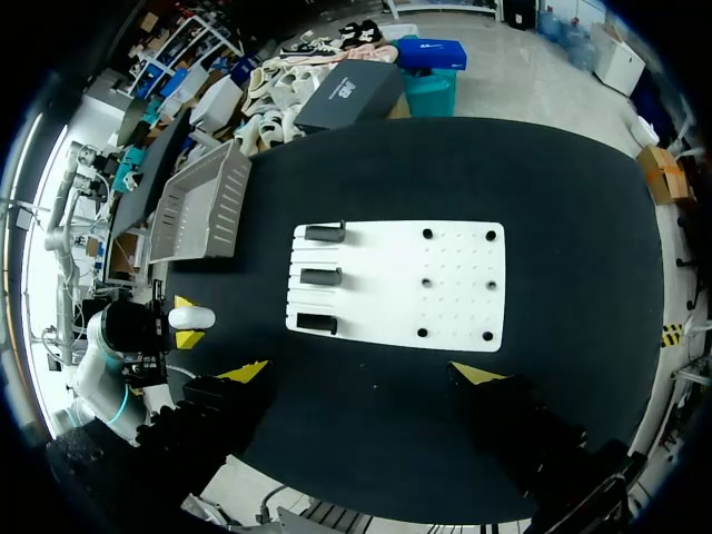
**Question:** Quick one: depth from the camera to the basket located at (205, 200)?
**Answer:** approximately 48.0cm

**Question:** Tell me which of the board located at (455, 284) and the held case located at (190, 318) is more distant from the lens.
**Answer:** the board

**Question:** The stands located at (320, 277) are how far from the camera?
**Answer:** approximately 29.7cm

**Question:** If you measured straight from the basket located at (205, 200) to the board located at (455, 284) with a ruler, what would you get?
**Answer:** approximately 59.1cm

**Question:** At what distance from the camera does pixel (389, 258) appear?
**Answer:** approximately 29.6cm

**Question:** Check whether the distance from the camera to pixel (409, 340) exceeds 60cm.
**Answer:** no

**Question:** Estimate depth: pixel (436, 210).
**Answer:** approximately 29.0cm

